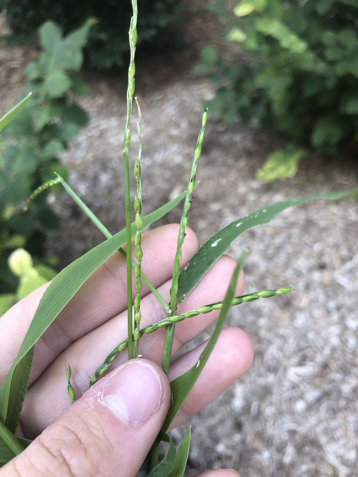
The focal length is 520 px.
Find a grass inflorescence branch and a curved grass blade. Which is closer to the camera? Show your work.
Grass inflorescence branch: pixel (179, 247), depth ≈ 16.3 cm
Curved grass blade: pixel (195, 371), depth ≈ 14.3 cm
Compare the depths: 14.3 < 16.3
Closer: curved grass blade
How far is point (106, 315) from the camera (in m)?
0.229
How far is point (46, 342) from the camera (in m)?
0.219
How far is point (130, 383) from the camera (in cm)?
16.3
